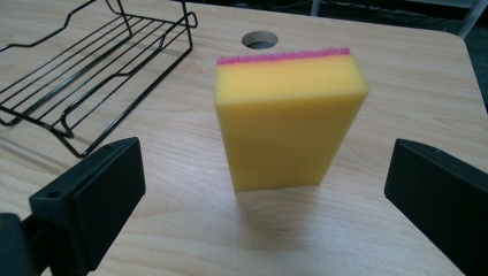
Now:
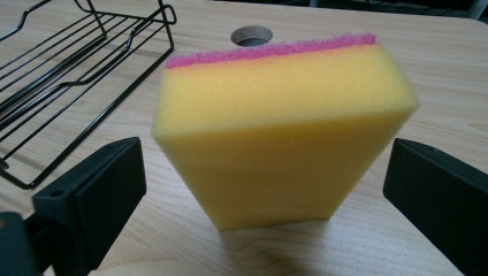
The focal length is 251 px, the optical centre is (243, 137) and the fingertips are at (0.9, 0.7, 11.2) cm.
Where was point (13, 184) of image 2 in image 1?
[70, 152]
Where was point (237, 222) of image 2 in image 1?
[250, 184]
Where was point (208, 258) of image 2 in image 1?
[227, 210]
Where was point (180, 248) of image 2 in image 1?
[204, 203]
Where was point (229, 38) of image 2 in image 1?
[240, 41]
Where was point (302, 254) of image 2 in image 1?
[298, 208]
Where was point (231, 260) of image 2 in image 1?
[244, 212]
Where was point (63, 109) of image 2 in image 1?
[106, 97]
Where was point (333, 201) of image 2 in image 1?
[322, 165]
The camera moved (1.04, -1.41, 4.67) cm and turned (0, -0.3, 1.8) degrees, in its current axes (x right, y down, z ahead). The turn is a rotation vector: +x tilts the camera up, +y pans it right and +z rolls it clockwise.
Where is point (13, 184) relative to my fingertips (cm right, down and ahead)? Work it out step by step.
In image 1: (70, 152)
Lens distortion: small
With the camera's turn undone = (70, 152) rotated by (0, 0.3, -1.8) degrees = (72, 157)
Shift in x = 72 - 13 = 59 px
Pixels from centre = 72 - 243 = -171 px
Depth = (focal length × move right - pixels from centre × move ahead) / shift = (251 × 1.04 - (-171) × 4.67) / 59 = (261.04 - (-798.57)) / 59 = 1059.61 / 59 = 18.0 cm
Right of the camera ≈ -16.7 cm
Down from the camera ≈ 3.4 cm
From the fingertips = (right, down, depth) - fingertips = (-16.7, 3.4, 18.0) - (0.9, 0.7, 11.2) = (-17.6, 2.7, 6.8) cm
Between the fingers? no
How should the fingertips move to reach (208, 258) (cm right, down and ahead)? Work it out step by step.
In image 1: (227, 210)
Lens distortion: small
With the camera's turn undone = (227, 210) rotated by (0, 0.3, -1.8) degrees = (231, 210)
Shift in y = 210 - 258 = -48 px
Pixels from centre = 210 - 137 = 73 px
Depth = (focal length × move down - pixels from centre × move ahead) / shift = (251 × (-1.41) - 73 × 4.67) / (-48) = (-353.91 - 340.91) / (-48) = -694.82 / (-48) = 14.5 cm
Right of the camera = (x - centre x) × depth / focal length = (208 - 243) × 14.5 / 251 = -2.0 cm
Down from the camera = (y - centre y) × depth / focal length = (258 - 137) × 14.5 / 251 = 7.0 cm
From the fingertips = (right, down, depth) - fingertips = (-2.0, 7.0, 14.5) - (0.9, 0.7, 11.2) = (-2.9, 6.3, 3.3) cm
Between the fingers? no
